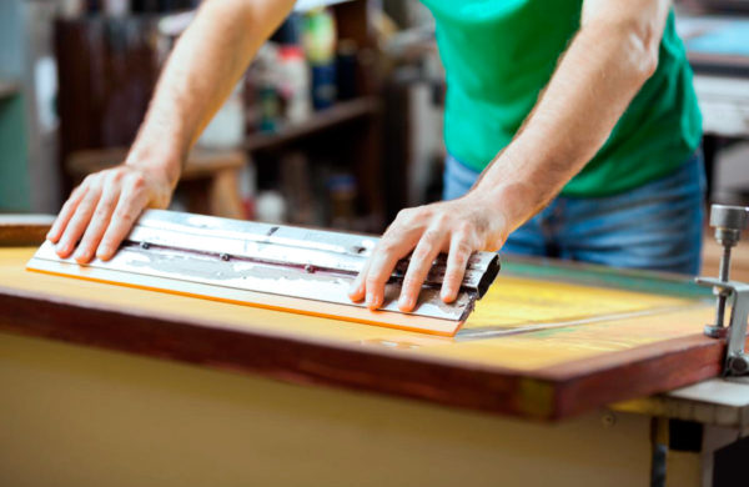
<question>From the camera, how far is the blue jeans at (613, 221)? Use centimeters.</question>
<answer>210.9 centimeters.</answer>
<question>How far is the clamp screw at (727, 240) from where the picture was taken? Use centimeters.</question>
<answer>147.5 centimeters.</answer>
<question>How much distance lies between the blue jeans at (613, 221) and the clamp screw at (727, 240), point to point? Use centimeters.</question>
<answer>63.5 centimeters.</answer>
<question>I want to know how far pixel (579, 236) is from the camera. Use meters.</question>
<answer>2.139 meters.</answer>
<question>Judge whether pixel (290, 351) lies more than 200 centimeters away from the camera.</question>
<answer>No.</answer>
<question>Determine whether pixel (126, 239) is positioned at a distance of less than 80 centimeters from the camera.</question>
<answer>No.</answer>
